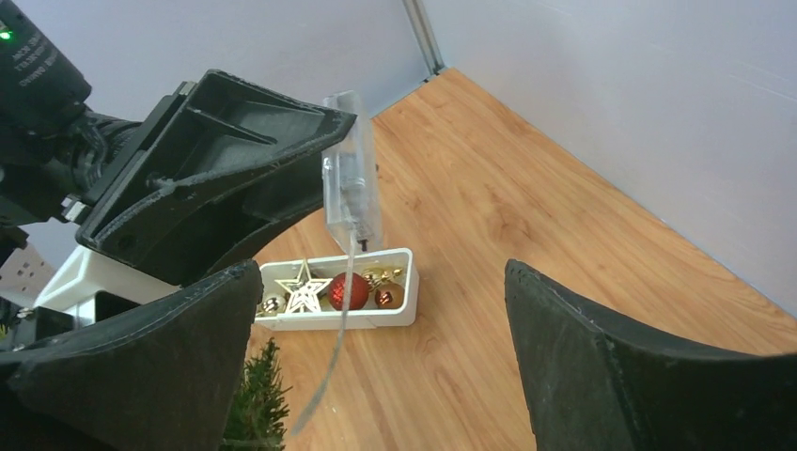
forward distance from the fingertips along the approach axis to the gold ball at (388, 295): 7.8 inches.
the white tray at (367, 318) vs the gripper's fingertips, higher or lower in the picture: Lower.
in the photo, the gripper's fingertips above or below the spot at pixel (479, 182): Below.
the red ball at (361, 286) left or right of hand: Left.
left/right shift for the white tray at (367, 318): Left 1.3 inches.
